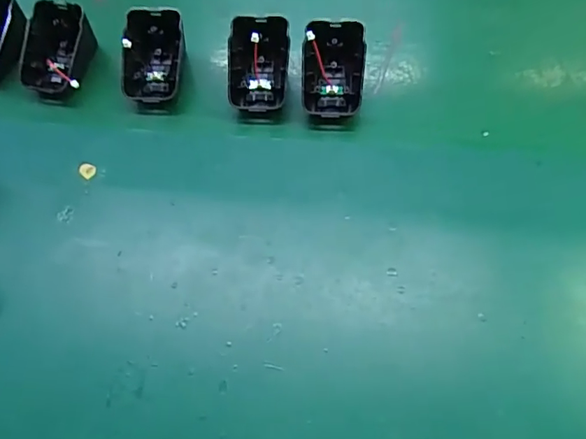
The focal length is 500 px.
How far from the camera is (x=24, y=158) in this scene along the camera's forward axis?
1.191 feet

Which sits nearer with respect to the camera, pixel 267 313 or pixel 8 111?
pixel 267 313

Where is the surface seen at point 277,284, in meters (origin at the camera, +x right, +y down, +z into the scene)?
(-0.010, 0.040, 0.309)

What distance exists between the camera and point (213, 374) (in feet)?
0.94

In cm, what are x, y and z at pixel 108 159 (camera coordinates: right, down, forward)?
(-13.3, -4.4, 36.1)

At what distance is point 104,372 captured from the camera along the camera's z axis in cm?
28.9

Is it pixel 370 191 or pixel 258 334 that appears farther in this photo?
pixel 370 191

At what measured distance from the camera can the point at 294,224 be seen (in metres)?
0.33

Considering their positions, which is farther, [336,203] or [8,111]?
[8,111]

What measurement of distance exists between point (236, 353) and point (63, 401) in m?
0.10

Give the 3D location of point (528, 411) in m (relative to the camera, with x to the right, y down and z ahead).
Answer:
(0.128, 0.104, 0.271)

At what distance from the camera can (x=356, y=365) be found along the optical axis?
11.25 inches

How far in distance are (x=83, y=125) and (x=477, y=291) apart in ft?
1.01

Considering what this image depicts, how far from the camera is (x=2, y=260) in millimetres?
327

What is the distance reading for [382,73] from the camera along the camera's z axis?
1.269 feet

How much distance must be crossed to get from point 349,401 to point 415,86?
9.35 inches

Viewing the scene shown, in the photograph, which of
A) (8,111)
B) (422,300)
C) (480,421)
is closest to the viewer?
(480,421)

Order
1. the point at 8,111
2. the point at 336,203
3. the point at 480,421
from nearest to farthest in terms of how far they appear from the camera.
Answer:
the point at 480,421, the point at 336,203, the point at 8,111

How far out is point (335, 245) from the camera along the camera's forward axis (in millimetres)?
317

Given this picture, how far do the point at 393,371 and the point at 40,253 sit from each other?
0.23 metres

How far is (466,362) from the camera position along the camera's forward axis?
0.923 feet

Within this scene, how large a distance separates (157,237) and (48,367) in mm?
99

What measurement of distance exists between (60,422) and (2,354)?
0.06 meters
